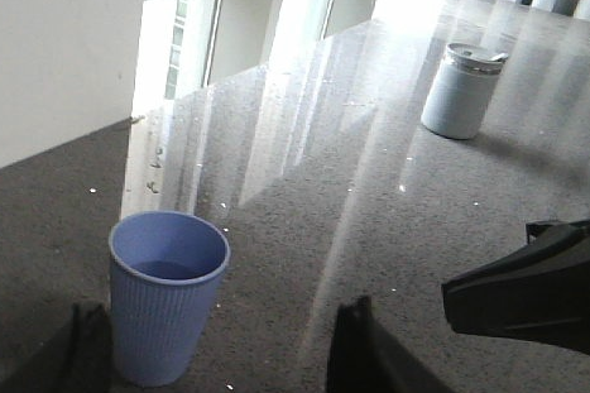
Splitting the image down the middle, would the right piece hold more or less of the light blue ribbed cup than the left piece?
less
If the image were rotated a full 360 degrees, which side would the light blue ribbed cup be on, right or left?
left
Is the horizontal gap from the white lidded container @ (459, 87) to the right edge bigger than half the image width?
no
